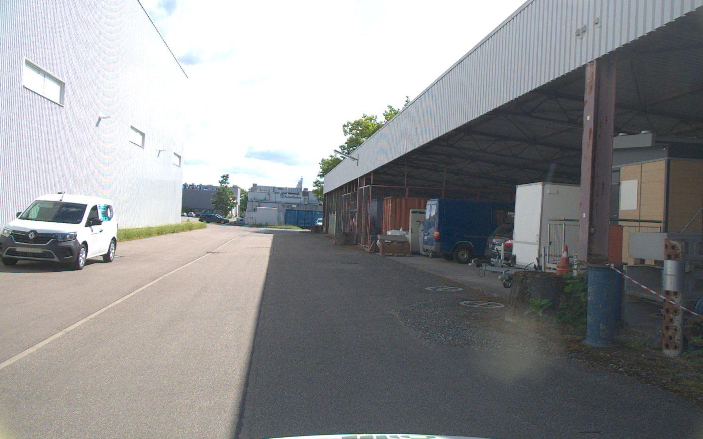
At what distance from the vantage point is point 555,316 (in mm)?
8566

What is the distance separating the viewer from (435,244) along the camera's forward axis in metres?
21.7

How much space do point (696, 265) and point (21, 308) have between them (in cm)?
988

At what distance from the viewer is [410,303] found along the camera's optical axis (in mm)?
11025

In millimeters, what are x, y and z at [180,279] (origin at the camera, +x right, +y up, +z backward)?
(-4298, -1466, -14374)

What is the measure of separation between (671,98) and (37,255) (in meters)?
16.8

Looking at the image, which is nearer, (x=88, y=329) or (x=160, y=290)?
(x=88, y=329)

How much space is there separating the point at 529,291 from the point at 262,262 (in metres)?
12.6

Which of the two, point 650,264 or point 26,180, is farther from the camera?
point 26,180

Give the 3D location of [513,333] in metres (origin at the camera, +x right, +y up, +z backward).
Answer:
(2.12, -1.52, -8.01)

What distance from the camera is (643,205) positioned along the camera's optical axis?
436 inches

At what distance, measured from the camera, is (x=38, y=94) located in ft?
76.9

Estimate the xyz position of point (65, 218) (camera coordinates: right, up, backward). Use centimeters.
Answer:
(-807, -6, -1636)

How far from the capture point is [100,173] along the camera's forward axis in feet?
105

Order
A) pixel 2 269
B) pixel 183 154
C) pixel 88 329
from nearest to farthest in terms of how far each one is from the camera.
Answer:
pixel 88 329 < pixel 2 269 < pixel 183 154

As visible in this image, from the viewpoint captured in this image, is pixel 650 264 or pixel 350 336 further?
pixel 650 264

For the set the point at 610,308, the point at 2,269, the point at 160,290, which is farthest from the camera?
the point at 2,269

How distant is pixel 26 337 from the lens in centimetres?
751

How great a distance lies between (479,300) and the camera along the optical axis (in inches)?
450

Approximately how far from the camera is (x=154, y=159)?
150 feet

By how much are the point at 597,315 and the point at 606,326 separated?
166mm

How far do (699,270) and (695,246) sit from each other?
31 centimetres

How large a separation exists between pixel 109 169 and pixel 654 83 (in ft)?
93.6
